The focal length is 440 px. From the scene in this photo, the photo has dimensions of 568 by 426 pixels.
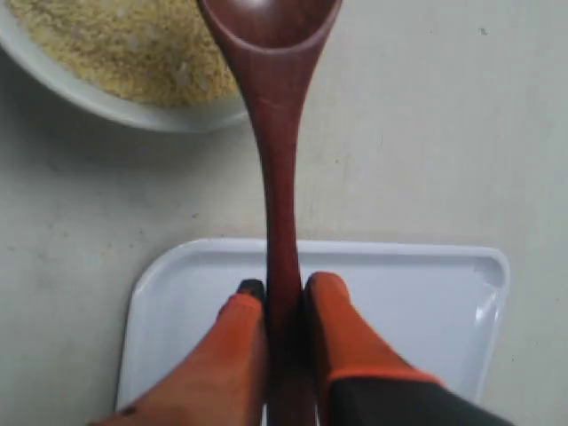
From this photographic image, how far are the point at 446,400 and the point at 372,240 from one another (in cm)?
20.5

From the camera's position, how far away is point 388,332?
0.938ft

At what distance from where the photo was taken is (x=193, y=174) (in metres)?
0.21

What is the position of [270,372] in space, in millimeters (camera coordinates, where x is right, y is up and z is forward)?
(-3, -41, 101)

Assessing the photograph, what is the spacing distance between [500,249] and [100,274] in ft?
0.89

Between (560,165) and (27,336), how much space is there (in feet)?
1.18

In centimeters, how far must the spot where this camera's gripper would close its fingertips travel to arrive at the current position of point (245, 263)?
11.0

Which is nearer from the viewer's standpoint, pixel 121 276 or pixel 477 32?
pixel 121 276

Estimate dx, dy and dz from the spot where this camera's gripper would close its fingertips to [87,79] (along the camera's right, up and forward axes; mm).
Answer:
(-61, 69, 15)

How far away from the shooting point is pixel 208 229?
8.54 inches

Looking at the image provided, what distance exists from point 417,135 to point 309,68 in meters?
0.18

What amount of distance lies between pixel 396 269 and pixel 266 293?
0.627 ft

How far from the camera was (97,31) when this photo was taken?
0.436 feet

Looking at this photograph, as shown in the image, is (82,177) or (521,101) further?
(521,101)

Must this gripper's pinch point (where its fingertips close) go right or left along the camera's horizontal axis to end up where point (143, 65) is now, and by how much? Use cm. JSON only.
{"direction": "left", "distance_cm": 4.7}

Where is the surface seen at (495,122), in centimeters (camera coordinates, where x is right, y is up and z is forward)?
(14.1, 4.8, 29.3)

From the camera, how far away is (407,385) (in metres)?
0.07

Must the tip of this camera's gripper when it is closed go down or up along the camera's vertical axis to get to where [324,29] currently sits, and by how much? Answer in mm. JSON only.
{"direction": "up", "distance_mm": 71}

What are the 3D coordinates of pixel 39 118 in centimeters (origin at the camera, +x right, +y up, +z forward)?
(-9.7, 3.1, 17.6)

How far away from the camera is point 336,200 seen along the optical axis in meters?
0.25

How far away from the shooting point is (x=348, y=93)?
0.782 feet

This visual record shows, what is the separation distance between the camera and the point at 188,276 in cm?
21.7

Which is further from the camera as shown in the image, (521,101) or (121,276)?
(521,101)

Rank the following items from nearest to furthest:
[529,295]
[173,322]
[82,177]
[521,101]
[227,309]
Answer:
[227,309]
[82,177]
[173,322]
[521,101]
[529,295]

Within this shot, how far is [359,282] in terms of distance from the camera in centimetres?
26.7

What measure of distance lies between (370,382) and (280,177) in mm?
50

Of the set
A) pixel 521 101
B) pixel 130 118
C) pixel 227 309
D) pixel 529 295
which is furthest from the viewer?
pixel 529 295
